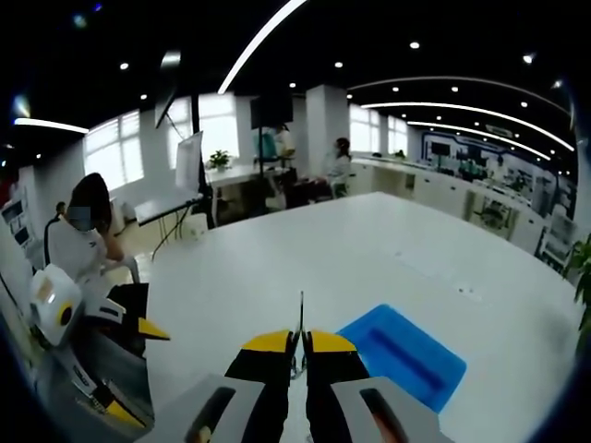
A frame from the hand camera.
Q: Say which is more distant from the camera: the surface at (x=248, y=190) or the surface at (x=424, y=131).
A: The surface at (x=424, y=131) is the farther one.
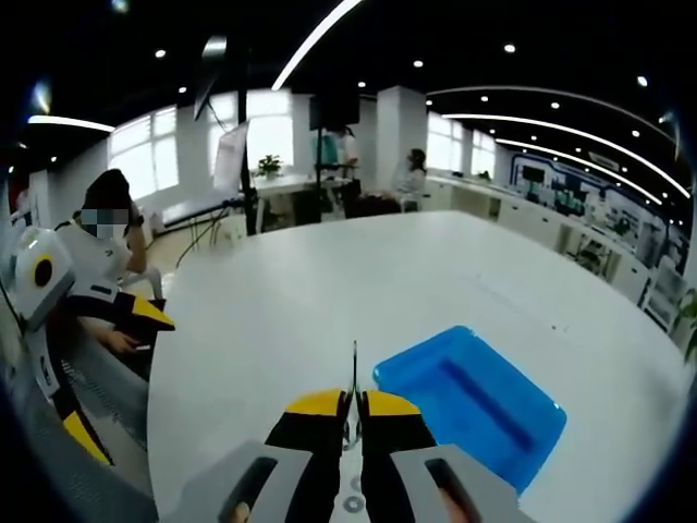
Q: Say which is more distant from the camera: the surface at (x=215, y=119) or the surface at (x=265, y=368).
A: The surface at (x=215, y=119) is the farther one.
